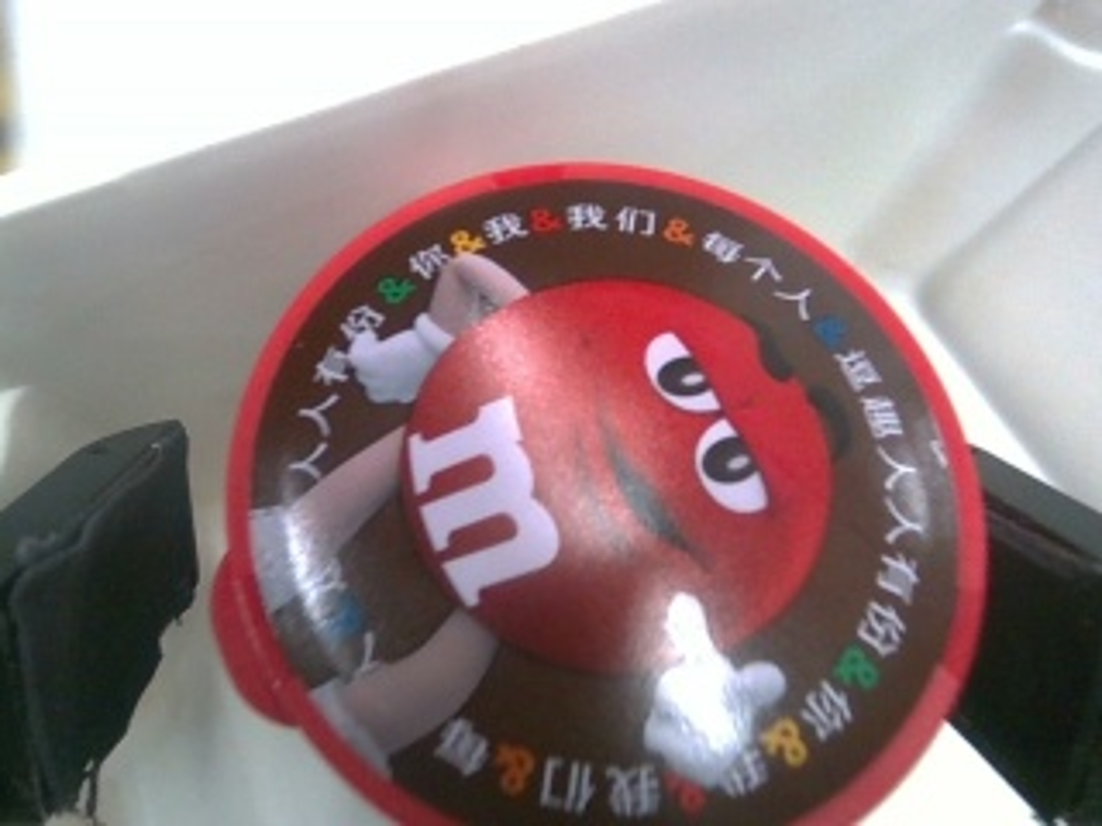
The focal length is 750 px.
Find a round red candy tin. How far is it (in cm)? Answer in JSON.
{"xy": [597, 593], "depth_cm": 5.7}
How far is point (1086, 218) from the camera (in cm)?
12.2
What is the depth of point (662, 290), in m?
0.068
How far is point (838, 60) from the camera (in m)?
0.097
